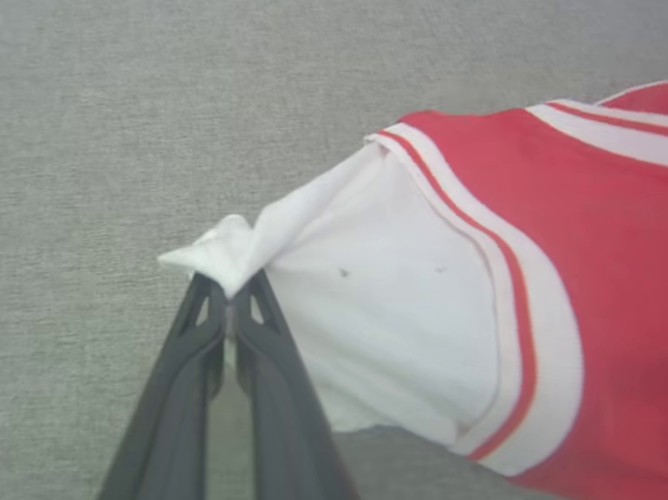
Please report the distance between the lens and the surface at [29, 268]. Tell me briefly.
It's about 149 mm away.
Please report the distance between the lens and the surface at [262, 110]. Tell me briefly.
It's about 200 mm away.
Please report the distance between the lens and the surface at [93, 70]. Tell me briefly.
It's about 194 mm away.
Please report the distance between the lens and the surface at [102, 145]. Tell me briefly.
It's about 177 mm away.
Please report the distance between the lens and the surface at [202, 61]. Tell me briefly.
It's about 208 mm away.
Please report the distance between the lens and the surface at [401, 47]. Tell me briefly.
It's about 236 mm away.
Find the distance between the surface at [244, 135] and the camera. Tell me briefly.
About 192 mm from the camera.
